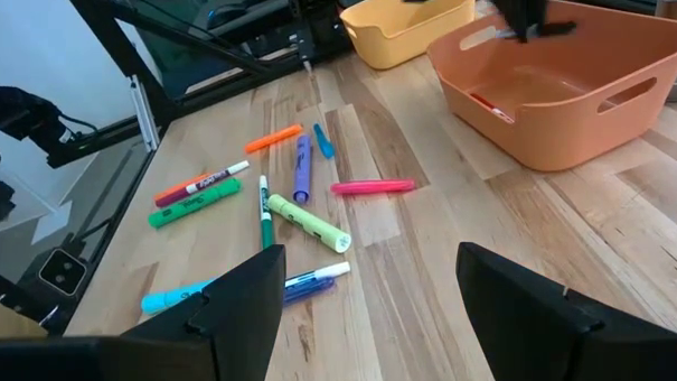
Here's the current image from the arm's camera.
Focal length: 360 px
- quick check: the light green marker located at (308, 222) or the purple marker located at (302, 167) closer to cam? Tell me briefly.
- The light green marker is nearer the lens.
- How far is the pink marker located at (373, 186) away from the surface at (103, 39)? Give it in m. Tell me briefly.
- They're about 0.601 m apart.
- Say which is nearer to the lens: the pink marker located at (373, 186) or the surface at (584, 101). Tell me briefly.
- Going with the surface at (584, 101).
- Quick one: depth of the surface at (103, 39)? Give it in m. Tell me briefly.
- Maybe 0.654 m.
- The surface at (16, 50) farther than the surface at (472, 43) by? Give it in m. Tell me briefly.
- Around 2.219 m deeper.
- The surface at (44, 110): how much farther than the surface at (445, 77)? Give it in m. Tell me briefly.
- The surface at (44, 110) is farther by 0.285 m.
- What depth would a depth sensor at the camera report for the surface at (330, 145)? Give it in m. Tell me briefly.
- It's roughly 0.466 m from the lens.
